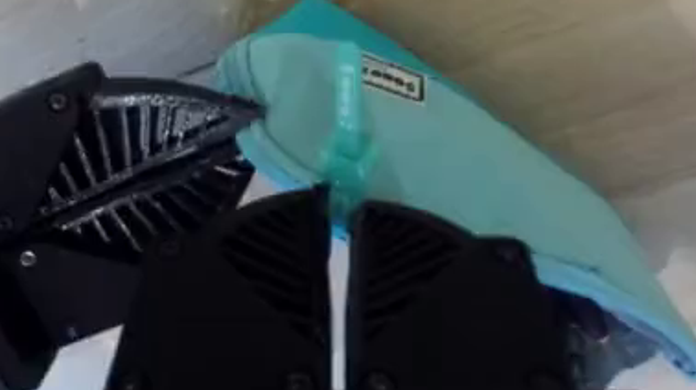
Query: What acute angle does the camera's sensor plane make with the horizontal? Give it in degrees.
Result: 31
